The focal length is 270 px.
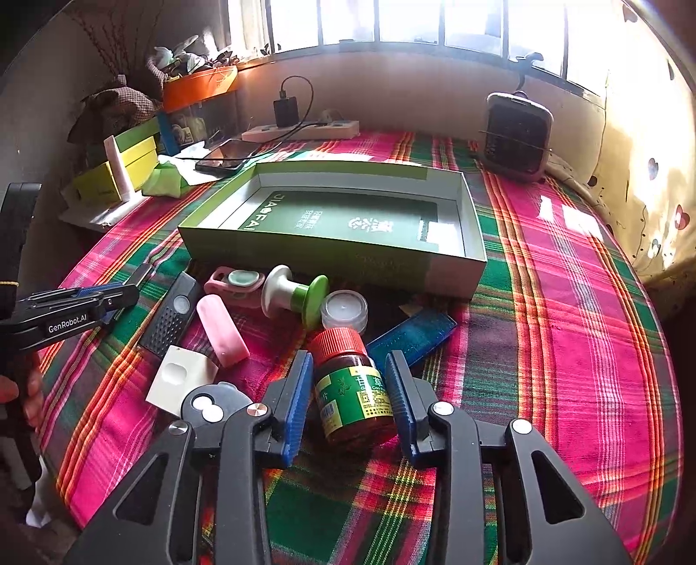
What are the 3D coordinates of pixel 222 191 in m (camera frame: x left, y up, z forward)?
(0.129, 0.104, 0.244)

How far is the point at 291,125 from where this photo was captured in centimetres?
49.5

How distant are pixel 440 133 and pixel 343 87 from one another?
0.248 metres

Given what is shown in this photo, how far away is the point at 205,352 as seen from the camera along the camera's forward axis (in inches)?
6.07

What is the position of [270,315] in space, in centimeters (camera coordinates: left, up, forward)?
(4.6, -1.5, 15.9)

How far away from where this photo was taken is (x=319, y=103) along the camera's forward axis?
1.747ft

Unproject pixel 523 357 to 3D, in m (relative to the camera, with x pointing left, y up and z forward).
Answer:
(-0.113, -0.042, 0.139)

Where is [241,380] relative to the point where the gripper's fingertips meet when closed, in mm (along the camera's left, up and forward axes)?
(61, -15, 11)

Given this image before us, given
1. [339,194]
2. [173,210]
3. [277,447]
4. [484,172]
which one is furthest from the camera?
[484,172]

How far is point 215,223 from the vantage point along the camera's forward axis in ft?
0.799

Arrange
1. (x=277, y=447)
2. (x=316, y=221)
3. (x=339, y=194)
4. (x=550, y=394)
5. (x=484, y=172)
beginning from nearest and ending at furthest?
(x=277, y=447)
(x=550, y=394)
(x=316, y=221)
(x=339, y=194)
(x=484, y=172)

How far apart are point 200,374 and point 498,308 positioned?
0.195 meters

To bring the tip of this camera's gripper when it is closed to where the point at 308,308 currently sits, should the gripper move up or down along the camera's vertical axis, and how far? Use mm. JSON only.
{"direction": "up", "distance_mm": 27}

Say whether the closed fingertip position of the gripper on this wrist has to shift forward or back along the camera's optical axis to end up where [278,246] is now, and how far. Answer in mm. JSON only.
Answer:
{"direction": "forward", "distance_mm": 53}

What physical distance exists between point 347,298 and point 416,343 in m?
0.048

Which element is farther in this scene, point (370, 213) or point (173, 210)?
point (173, 210)

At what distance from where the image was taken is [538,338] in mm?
147

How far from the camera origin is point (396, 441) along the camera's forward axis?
0.115 meters

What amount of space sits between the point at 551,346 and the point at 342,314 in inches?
5.73

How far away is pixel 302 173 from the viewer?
0.288m

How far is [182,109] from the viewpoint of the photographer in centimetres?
45.3

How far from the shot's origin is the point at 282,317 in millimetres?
170

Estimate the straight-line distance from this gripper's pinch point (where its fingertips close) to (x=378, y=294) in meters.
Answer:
0.066

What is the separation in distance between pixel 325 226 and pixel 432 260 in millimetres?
116

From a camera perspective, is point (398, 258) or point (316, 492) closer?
point (316, 492)

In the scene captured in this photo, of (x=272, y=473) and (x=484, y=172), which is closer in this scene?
(x=272, y=473)

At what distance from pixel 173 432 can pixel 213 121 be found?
0.745 metres
